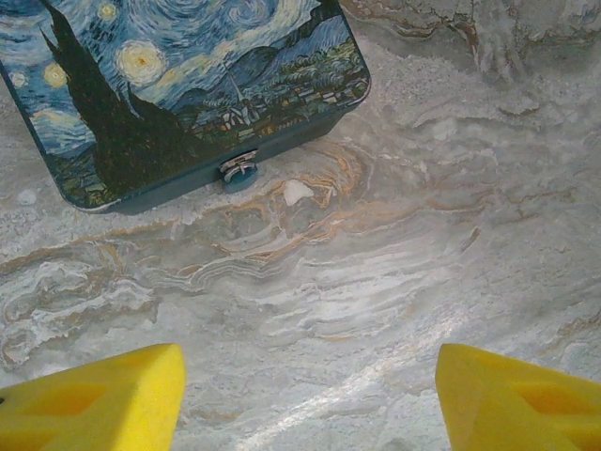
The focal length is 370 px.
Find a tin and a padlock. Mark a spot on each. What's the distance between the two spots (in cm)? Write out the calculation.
Tin: at (189, 75), depth ~ 18.9 cm
Padlock: at (240, 175), depth ~ 23.8 cm
Offset across the image ~ 4.8 cm
Depth offset = 23.8 - 18.9 = 4.9 cm
Distance = sqrt(offset across the image**2 + depth offset**2) = sqrt(4.8**2 + 4.9**2) = 6.9 cm
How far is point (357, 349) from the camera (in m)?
0.28
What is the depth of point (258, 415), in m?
0.26
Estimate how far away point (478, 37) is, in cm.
30.7
